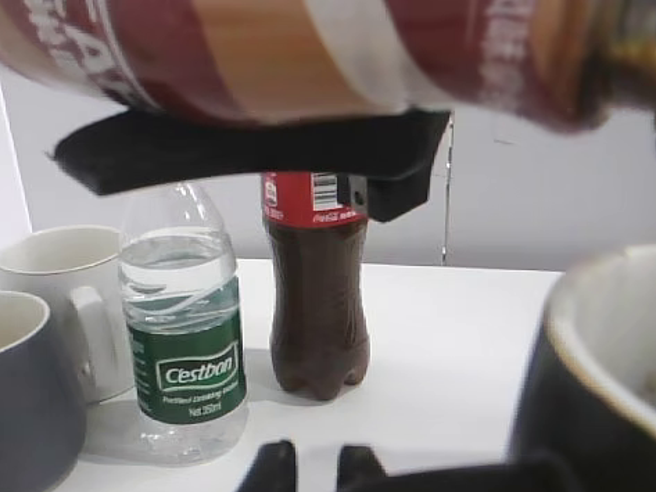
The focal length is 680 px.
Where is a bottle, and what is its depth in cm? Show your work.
Pixel: (178, 255)
Opposite edges: (130, 328), (239, 319)
Size in pixels = sqrt((239 - 130)**2 + (328 - 319)**2) = 109 px
Physical size ~ 5.5 cm
Distance = focal length * physical size / size in pixels = 680 * 5.5 / 109 = 34.3 cm
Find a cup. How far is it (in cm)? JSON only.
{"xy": [64, 255], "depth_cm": 43.8}
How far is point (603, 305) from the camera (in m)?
0.111
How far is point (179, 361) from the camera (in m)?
0.342
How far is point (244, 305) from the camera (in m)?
0.537
